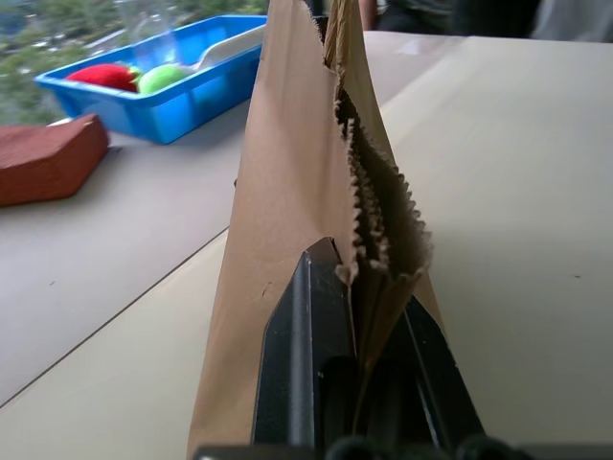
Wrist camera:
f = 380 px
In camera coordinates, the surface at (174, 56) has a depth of 54.0 cm.
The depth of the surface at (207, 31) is 65.3 cm.
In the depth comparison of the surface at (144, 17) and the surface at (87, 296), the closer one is the surface at (87, 296).
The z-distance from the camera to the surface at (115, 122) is 42.8 cm.
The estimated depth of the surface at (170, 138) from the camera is 42.0 cm.
